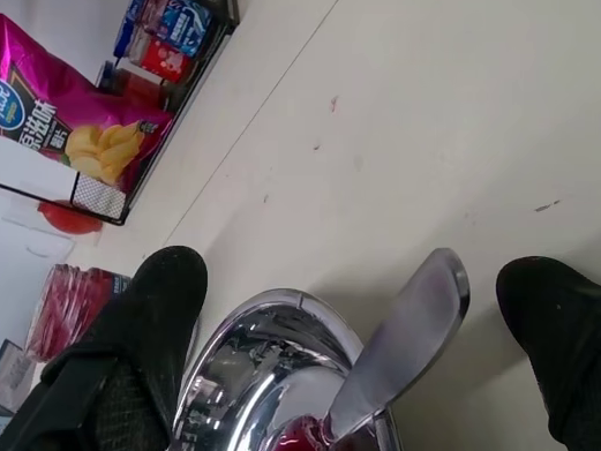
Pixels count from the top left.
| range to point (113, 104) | 53.2 centimeters |
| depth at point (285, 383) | 16.2 centimeters |
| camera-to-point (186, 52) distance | 49.4 centimeters |
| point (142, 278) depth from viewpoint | 8.5 centimeters |
